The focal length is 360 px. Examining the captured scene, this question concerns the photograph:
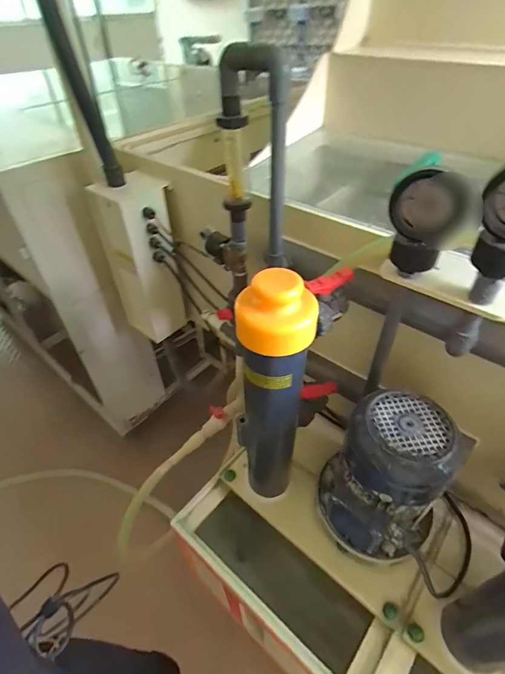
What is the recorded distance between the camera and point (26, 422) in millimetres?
2072

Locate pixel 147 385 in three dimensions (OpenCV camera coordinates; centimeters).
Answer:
(-39.7, 18.4, 137.3)

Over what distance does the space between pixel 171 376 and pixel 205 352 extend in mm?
479

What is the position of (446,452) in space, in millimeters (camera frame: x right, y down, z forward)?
(250, 149, 468)

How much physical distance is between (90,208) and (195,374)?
41.32 inches

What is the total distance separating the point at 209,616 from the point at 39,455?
152.3 cm

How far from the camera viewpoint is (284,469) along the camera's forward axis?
71.0 cm

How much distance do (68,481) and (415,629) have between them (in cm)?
135.4

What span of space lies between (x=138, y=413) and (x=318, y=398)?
100.6cm

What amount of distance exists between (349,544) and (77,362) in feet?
6.22

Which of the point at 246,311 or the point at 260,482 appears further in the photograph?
the point at 260,482

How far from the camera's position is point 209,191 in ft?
2.74

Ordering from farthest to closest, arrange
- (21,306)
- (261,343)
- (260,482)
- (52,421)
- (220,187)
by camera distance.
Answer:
(21,306), (52,421), (220,187), (260,482), (261,343)

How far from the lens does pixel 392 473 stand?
46.8 centimetres

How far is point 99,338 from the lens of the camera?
1.19 meters

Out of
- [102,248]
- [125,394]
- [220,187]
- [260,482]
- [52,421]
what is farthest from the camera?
[52,421]

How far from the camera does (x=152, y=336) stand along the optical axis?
1043 millimetres

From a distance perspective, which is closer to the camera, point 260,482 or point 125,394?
point 260,482

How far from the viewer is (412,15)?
874 mm

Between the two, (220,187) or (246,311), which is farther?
(220,187)

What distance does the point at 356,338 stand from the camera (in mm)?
938

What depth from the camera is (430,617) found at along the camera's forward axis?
0.60 m

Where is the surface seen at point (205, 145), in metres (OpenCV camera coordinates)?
(-0.153, -0.622, 1.182)
